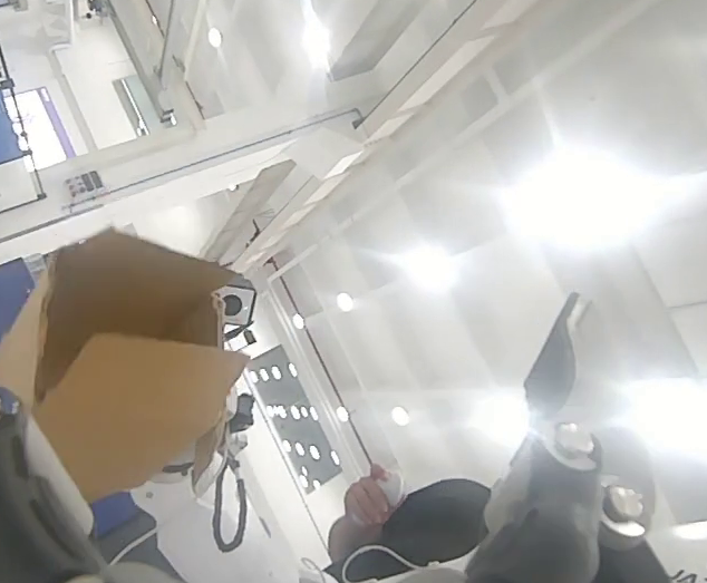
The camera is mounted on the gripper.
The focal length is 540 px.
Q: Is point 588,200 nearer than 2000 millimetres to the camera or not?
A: no
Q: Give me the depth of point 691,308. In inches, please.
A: ~164.1 inches
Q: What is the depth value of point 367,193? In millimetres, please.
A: ~6597 millimetres
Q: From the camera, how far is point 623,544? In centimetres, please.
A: ~8.5 centimetres
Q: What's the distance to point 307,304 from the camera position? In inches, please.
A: ~326.6 inches
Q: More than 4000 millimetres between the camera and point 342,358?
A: yes
